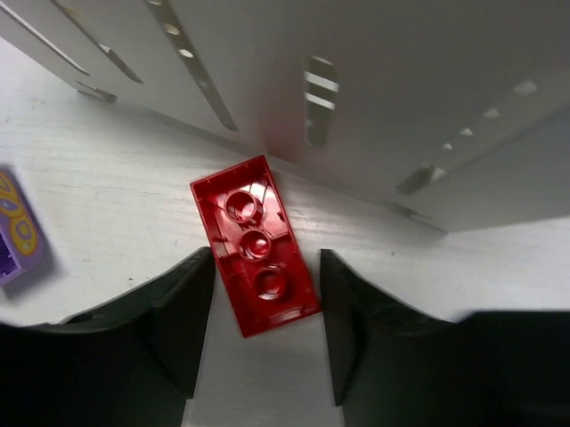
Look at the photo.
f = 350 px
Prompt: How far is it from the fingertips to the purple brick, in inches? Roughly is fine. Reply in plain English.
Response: roughly 4 inches

